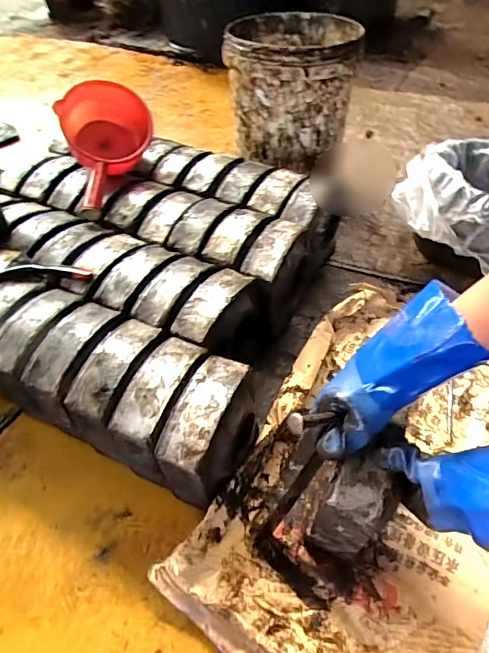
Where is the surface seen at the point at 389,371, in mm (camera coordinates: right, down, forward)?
(139, 43, 408)

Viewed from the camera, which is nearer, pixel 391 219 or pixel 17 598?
pixel 17 598

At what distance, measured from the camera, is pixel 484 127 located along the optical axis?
3.760 feet

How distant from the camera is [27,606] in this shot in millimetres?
526

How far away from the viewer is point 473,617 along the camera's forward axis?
491mm

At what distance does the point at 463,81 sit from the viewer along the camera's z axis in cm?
125.7

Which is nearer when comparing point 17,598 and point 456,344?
point 456,344

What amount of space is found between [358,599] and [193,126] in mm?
1183

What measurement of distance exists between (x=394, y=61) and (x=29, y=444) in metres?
1.411

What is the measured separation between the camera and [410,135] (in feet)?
3.781

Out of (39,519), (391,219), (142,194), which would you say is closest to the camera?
(39,519)

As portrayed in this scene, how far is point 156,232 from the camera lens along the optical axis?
29.57 inches

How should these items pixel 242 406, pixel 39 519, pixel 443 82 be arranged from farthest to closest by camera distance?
pixel 443 82 → pixel 39 519 → pixel 242 406

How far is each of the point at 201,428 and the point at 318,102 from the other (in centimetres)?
67.6

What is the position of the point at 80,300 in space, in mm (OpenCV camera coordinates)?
(-251, -39, 653)

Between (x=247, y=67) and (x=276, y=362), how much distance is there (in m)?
0.556

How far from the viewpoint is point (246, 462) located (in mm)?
568

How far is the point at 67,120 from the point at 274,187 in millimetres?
403

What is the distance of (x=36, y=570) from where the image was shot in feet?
1.807

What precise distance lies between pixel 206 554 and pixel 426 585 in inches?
10.60

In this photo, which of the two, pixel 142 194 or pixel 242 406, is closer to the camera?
pixel 242 406

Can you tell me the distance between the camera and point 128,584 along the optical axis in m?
0.542

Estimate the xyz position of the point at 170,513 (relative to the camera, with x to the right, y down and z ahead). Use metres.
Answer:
(-0.103, 0.262, 0.598)
